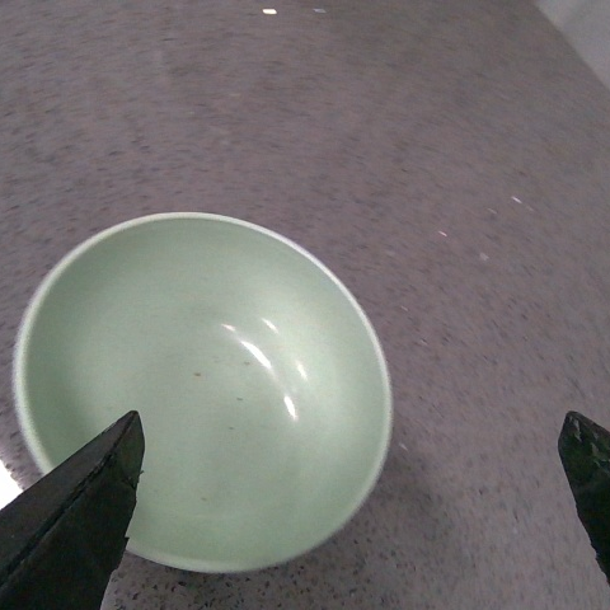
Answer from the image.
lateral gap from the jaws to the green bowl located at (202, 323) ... left by 54mm
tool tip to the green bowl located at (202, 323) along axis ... 128mm
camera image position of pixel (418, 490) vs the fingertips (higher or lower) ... lower
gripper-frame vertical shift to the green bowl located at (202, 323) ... down by 55mm
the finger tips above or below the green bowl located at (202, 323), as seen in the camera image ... below
